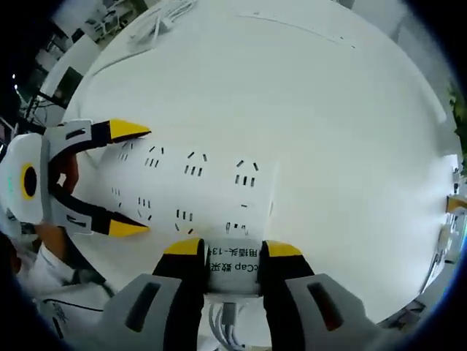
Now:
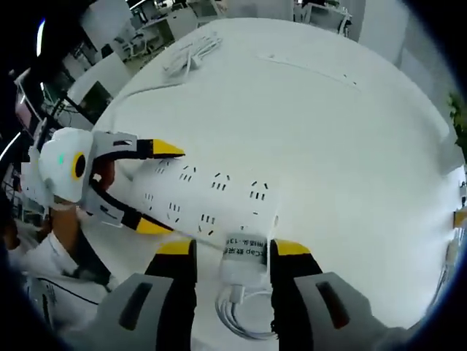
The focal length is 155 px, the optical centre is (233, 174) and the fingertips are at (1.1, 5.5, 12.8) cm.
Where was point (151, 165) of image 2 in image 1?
[114, 151]
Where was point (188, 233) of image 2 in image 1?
[164, 232]
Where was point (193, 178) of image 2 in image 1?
[160, 162]
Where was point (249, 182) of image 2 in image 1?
[234, 162]
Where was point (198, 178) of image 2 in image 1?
[167, 162]
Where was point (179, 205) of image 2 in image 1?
[149, 199]
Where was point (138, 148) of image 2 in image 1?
[92, 135]
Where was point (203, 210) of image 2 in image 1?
[178, 205]
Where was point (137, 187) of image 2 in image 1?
[103, 180]
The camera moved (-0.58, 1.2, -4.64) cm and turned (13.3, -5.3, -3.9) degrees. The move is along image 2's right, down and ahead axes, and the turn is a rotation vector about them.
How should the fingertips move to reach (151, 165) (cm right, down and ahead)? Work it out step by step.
In image 1: (114, 151)
Lens distortion: too large to triangulate
Depth by eye ~ 20.9 cm
Right of the camera ~ -12.3 cm
Down from the camera ~ -1.4 cm
Offset = (right, down, depth) - fingertips = (-12.3, -1.4, 20.9) - (1.1, 5.5, 12.8) = (-13.4, -6.9, 8.1) cm
Would closing now pinch that exact spot? no
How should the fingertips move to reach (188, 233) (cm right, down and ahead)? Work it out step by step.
In image 1: (164, 232)
Lens distortion: significant, but it mostly cancels in the depth
Without the rotation = (164, 232) rotated by (-13.3, 5.3, 3.9) degrees = (168, 269)
Parallax in y = 269 - 233 = 36 px
Pixels from centre = 269 - 174 = 95 px
Depth = (focal length * move down - pixels from centre * move ahead) / parallax = (155 * 1.2 - 95 * (-4.64)) / 36 = (186 - (-440.8)) / 36 = 626.8 / 36 = 17.4 cm
Right of the camera ~ -5.5 cm
Down from the camera ~ 7.2 cm
Offset = (right, down, depth) - fingertips = (-5.5, 7.2, 17.4) - (1.1, 5.5, 12.8) = (-6.6, 1.7, 4.6) cm
Would closing now pinch that exact spot? no
